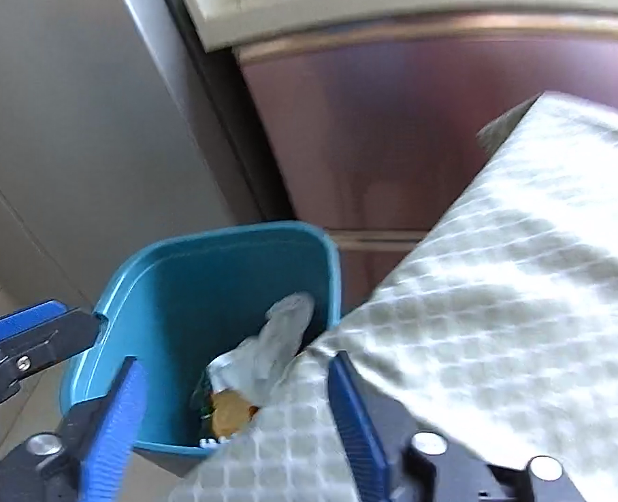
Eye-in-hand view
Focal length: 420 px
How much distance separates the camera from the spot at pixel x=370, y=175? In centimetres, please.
57.2 cm from the camera.
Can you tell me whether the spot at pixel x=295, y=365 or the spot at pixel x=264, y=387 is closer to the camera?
The nearer one is the spot at pixel x=295, y=365.
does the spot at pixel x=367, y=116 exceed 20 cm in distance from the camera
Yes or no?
Yes.
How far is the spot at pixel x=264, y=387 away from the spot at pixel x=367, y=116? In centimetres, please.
About 34.6 cm.
